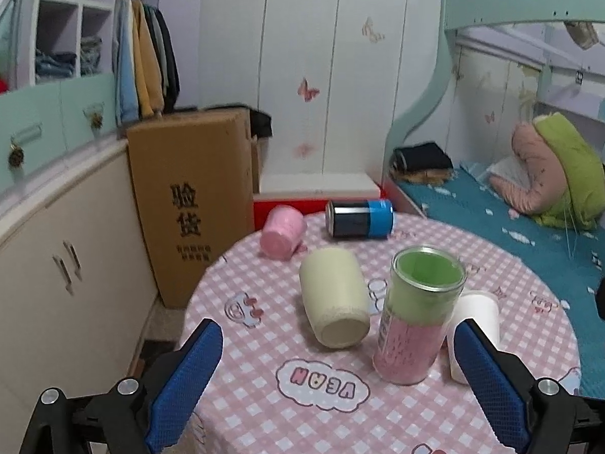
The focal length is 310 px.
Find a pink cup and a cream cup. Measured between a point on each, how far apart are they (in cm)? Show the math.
Pink cup: pixel (281, 233), depth: about 46.9 cm
Cream cup: pixel (335, 304), depth: about 31.7 cm
Difference across the image: about 11.0 cm
Depth difference = 46.9 - 31.7 = 15.2 cm
Total distance = sqrt(difference across the image^2 + depth difference^2) = sqrt(11.0^2 + 15.2^2) = 18.8 cm
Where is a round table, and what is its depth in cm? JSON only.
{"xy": [338, 442], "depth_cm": 23.8}
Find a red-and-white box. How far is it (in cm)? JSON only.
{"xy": [317, 193], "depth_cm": 158.1}
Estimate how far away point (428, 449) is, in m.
0.23
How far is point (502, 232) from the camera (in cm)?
125.5
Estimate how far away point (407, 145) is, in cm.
186.7
